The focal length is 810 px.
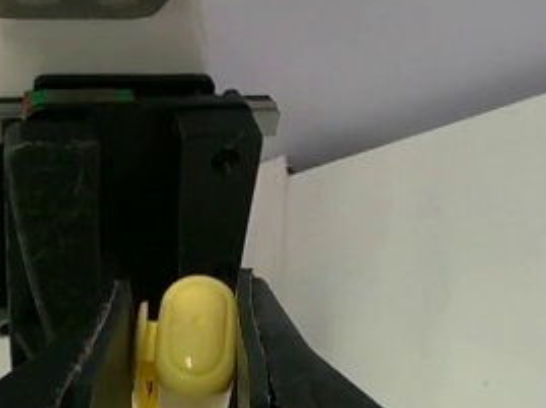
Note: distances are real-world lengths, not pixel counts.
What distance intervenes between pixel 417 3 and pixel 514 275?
0.777ft

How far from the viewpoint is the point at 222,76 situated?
0.727m

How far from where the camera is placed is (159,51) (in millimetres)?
212

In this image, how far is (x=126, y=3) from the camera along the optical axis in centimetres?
18.5

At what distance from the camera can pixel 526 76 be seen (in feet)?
2.291

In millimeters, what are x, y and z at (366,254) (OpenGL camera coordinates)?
(72, -39, -635)

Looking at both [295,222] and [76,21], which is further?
[295,222]

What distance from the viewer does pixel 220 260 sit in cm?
22.0

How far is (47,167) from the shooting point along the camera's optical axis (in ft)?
0.639

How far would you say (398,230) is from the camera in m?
0.636

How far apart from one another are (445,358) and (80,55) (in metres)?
0.403

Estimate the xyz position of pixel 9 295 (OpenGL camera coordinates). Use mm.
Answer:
(-77, -27, -229)

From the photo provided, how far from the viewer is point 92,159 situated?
0.197 m

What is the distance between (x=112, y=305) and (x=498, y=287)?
47.1cm

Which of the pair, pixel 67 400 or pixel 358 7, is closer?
pixel 67 400

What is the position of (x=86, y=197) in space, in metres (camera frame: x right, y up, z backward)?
(-0.047, 0.002, -0.200)

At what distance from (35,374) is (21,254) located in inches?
5.08

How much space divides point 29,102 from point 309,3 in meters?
0.496

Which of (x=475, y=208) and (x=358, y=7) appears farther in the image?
(x=358, y=7)

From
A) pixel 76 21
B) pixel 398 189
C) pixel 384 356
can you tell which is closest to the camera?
pixel 76 21

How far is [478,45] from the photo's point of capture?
0.681 m

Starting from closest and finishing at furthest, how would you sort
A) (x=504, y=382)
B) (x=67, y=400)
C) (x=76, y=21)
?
(x=67, y=400) → (x=76, y=21) → (x=504, y=382)

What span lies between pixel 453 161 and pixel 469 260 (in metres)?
0.101
